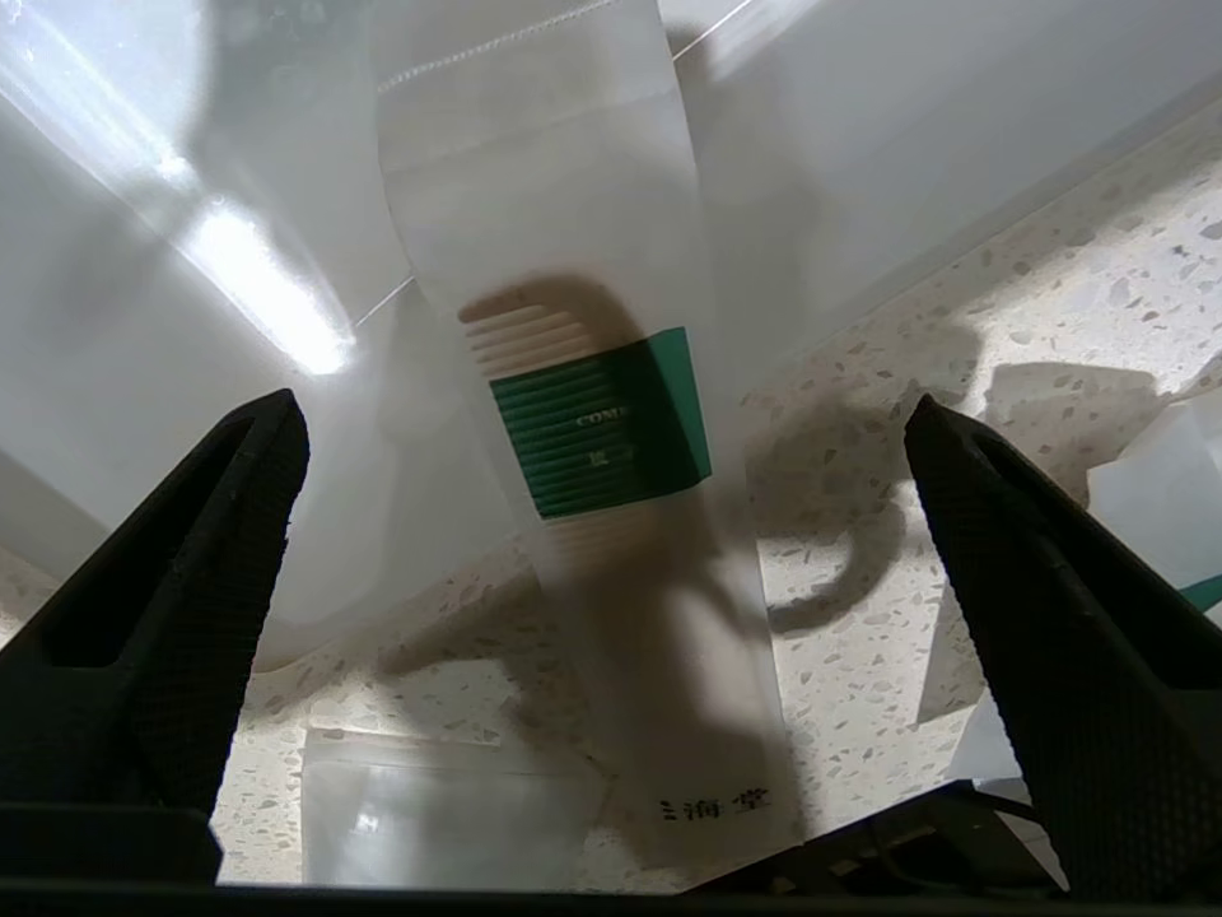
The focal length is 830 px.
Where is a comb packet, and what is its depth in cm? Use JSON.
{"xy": [603, 433], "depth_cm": 12.5}
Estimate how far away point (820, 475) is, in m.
0.14
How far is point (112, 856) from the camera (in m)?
0.06
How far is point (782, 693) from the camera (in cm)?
17.6
